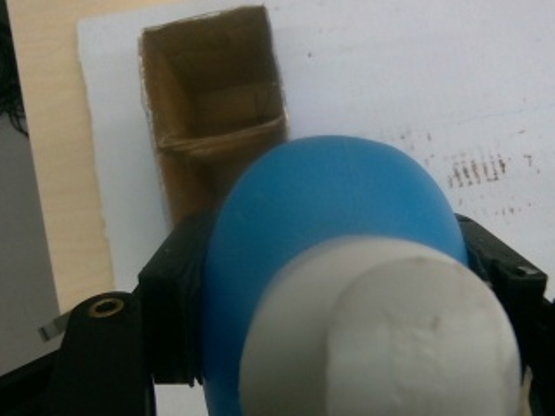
depth of point [352, 328]: 5cm
point [540, 143] depth from viewpoint: 44cm
depth at point [349, 42]: 45cm
closest between point [0, 87] and point [339, 130]: point [339, 130]
which farther point [99, 205] vs point [167, 189]: point [99, 205]
